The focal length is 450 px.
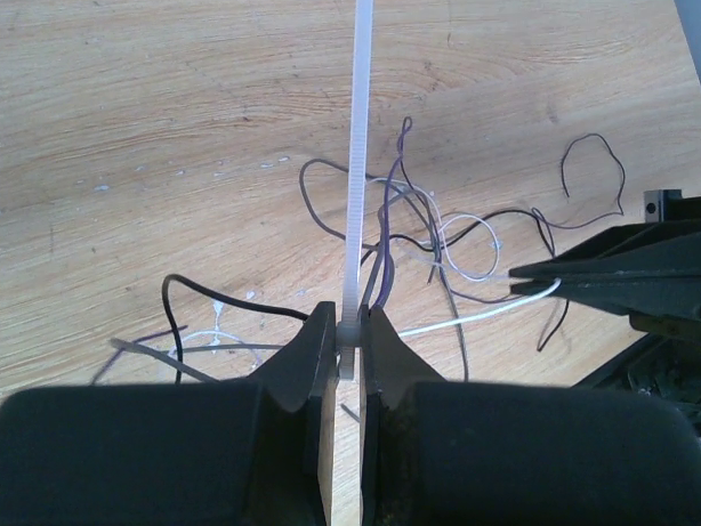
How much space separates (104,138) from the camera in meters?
0.30

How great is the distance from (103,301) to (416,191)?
26.6 cm

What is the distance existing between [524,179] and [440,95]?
0.12m

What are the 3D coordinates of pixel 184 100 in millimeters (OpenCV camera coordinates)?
(-123, -120, 328)

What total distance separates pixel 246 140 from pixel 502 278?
26.4 centimetres

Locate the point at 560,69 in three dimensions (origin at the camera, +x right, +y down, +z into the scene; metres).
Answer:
(0.237, -0.220, 0.503)

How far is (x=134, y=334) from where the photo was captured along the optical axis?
0.30 meters

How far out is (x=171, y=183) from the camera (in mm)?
319

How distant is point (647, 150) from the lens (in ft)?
1.82

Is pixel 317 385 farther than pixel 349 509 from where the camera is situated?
No

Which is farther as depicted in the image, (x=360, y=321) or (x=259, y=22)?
(x=259, y=22)

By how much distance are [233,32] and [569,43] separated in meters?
0.39

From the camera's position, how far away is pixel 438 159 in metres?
0.42

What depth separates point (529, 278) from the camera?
0.751 feet

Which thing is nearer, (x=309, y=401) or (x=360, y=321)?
(x=309, y=401)

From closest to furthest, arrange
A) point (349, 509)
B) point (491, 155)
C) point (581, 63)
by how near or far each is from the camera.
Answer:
point (349, 509) < point (491, 155) < point (581, 63)

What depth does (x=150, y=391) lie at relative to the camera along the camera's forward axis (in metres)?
0.03

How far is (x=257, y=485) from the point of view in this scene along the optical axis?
0.144ft

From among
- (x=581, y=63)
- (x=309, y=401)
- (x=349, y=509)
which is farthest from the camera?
(x=581, y=63)

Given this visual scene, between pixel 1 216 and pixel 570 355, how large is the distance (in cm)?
50.3

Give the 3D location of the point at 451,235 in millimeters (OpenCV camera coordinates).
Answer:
(94, -26, 417)

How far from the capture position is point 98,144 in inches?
11.88
